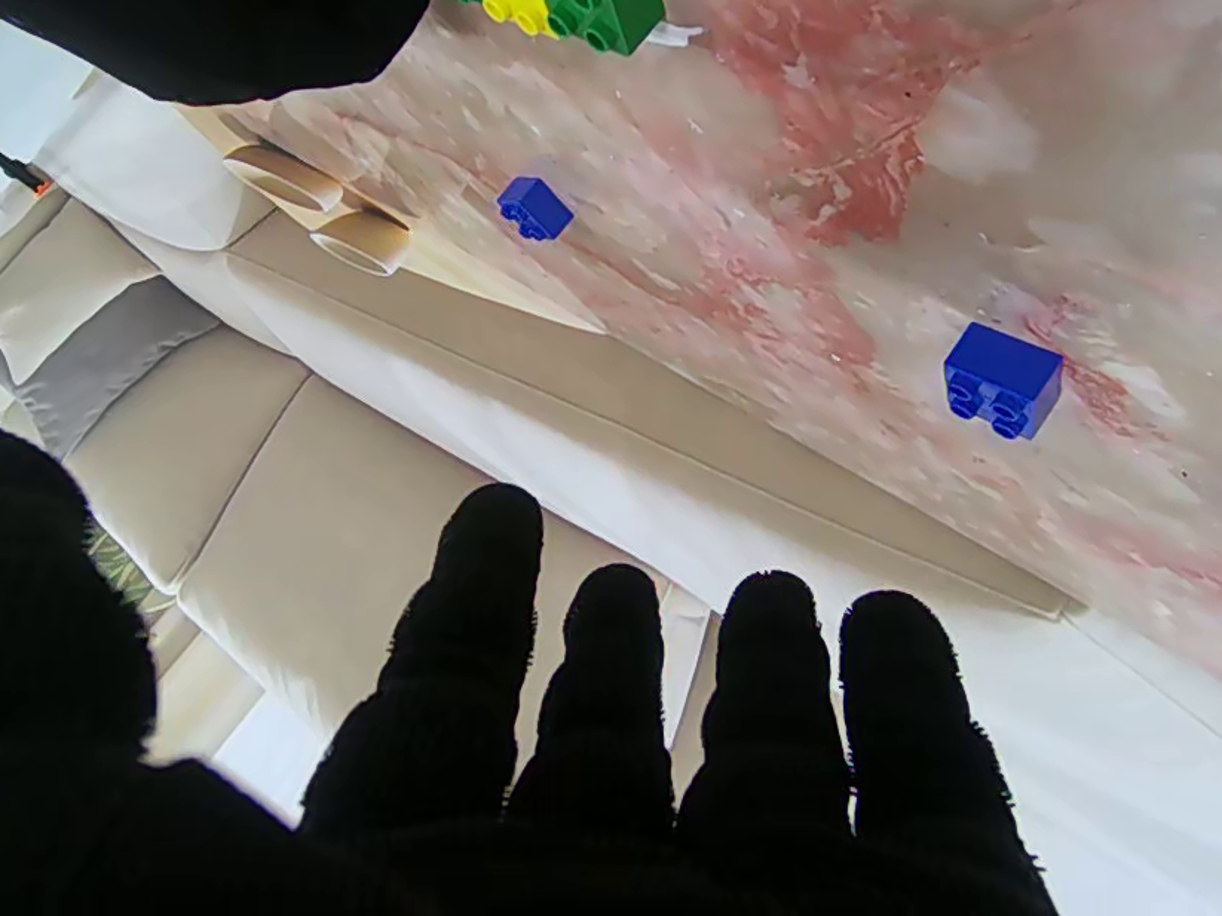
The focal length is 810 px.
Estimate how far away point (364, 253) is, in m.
0.712
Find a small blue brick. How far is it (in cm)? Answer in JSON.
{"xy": [536, 208], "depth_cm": 43.5}
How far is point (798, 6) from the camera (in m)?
0.210
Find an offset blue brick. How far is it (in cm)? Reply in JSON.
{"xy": [998, 368], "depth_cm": 27.1}
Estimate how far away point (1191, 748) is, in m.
0.396
